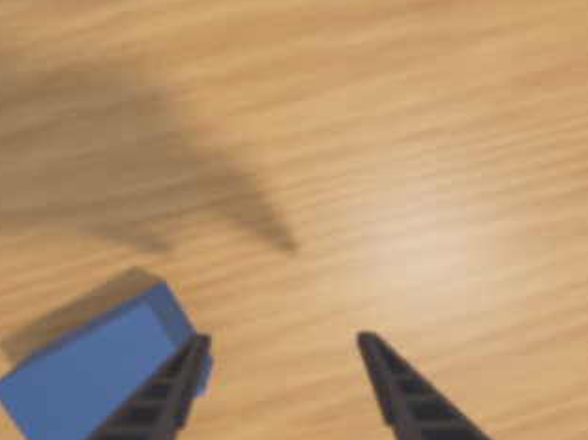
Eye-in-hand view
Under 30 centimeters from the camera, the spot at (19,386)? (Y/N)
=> Y
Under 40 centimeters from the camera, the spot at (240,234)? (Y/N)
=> Y
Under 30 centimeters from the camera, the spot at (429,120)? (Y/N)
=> Y
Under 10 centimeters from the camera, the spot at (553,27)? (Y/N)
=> N
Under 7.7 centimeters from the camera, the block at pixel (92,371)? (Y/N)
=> N
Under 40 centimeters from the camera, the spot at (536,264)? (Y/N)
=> Y
